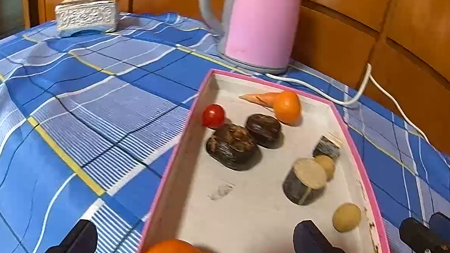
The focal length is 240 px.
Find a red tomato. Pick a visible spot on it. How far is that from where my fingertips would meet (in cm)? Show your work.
Where the fingertips would meet: at (194, 212), depth ≈ 13.1 cm
Red tomato: at (214, 113), depth ≈ 25.0 cm
Ahead = object depth − fingertip depth = 25.0 − 13.1 = 11.9 cm
Right of the fingertips ≈ 2.2 cm
Down from the fingertips ≈ -7.4 cm
Distance = √(ahead² + right² + down²) = √(11.9² + 2.2² + (-7.4)²) = 14.2 cm
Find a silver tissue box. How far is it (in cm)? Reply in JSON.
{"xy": [78, 13], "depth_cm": 47.8}
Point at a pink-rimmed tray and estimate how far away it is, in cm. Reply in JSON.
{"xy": [238, 217], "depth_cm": 18.0}
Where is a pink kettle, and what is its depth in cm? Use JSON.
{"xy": [257, 28], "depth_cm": 35.3}
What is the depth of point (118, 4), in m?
0.514
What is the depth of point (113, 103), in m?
0.283
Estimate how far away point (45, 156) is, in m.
0.203
